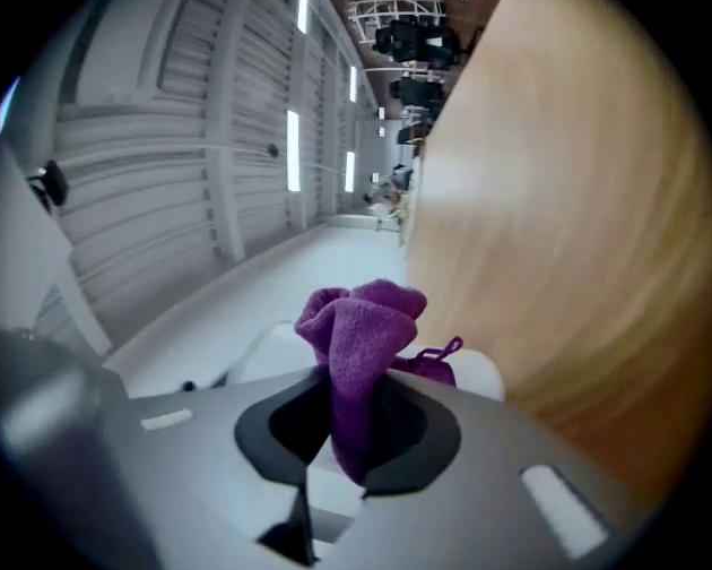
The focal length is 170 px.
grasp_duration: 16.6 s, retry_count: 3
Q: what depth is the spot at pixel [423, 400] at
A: Roughly 61 mm from the viewpoint.
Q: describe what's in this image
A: A gripper is holding a bunched purple cloth beside a wood-grain surface, in a sideways view of a large room with white walls, strip lights and black chairs in the background.
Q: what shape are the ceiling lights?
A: They're long, thin rectangles.
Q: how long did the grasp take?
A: The grasp took 16.6 s.
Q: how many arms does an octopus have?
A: An octopus has eight arms.
